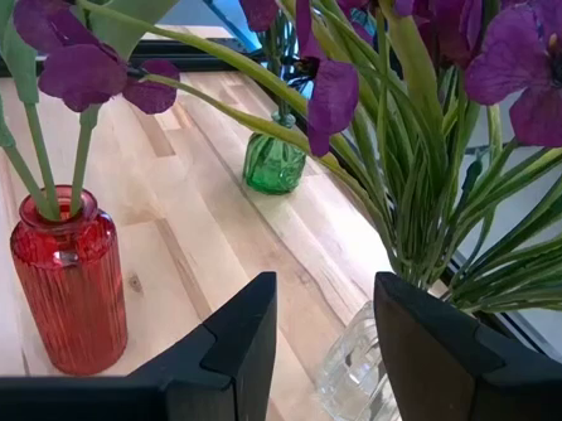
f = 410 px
<question>How far off is the green stem at column 34, row 120 from the fingertips in each gripper direction?</question>
<answer>0.133 metres to the left; 0.034 metres up; 0.098 metres forward</answer>
<question>Which way to the green vase at column 275, row 158 from the tool tip, left or right?</question>
<answer>left</answer>
<question>What's the distance from the claw tips to the red vase at column 64, row 251?</question>
<answer>0.167 metres</answer>
